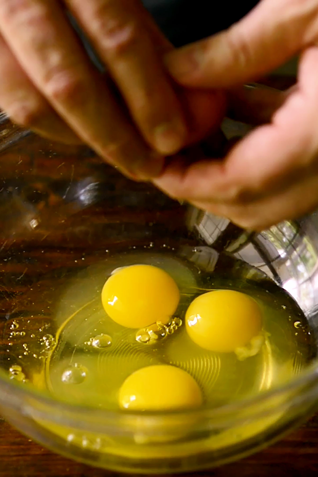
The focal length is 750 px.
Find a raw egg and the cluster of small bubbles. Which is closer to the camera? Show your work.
Raw egg: at (159, 389), depth ≈ 34.5 cm
Cluster of small bubbles: at (157, 331), depth ≈ 39.9 cm
Compare the depths: 34.5 < 39.9
Answer: raw egg
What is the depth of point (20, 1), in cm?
24.9
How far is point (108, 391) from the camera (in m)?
0.363
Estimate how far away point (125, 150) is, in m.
0.279
